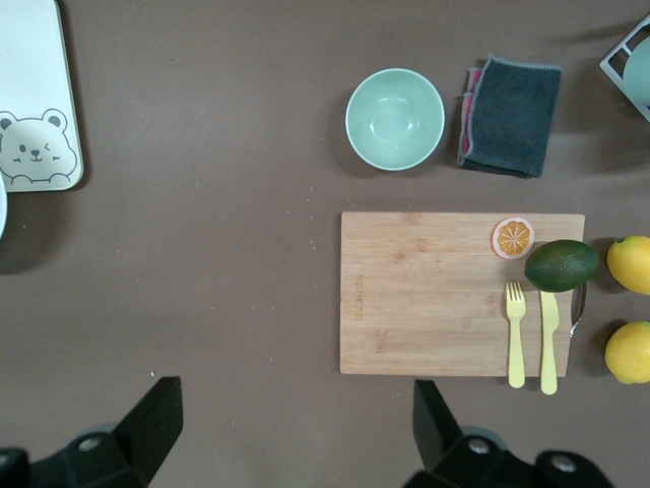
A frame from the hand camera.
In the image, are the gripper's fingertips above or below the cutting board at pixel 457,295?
below
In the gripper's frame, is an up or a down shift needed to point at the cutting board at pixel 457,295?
down
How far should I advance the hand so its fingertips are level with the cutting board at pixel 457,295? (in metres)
0.381
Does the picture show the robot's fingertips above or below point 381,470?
above
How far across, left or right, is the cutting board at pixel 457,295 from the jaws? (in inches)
7.7 to the right
